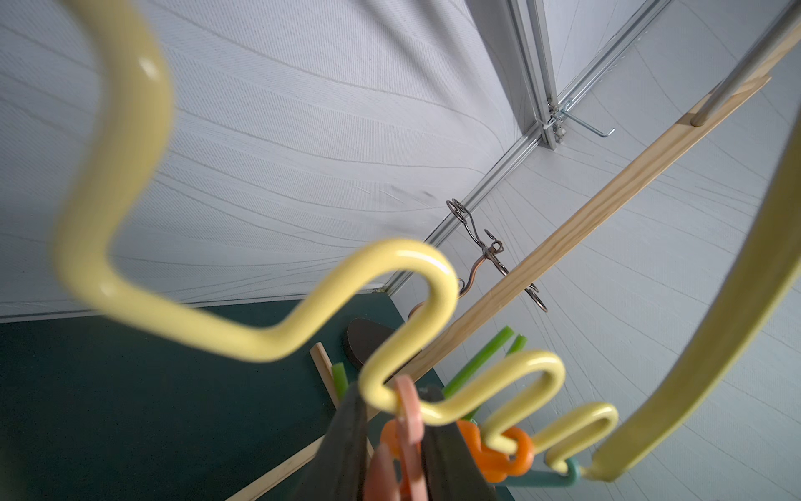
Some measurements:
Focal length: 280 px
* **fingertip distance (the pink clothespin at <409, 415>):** 23 millimeters
